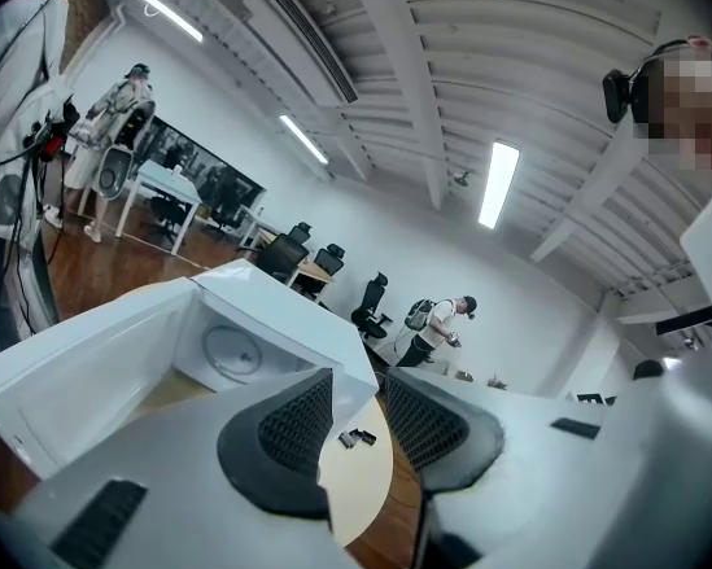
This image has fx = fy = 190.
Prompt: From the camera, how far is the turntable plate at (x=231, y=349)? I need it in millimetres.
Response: The depth is 494 mm.

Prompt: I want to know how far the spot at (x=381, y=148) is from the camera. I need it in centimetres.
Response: Depth: 283.2 cm.

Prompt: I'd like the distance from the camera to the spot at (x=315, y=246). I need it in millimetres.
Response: The camera is 3994 mm from the spot at (x=315, y=246).

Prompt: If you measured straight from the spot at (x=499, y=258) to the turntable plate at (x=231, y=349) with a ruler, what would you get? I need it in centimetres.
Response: Looks like 322.0 cm.

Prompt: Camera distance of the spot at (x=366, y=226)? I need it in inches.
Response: It's 140.5 in away.

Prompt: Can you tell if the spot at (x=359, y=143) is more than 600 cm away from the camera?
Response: No.

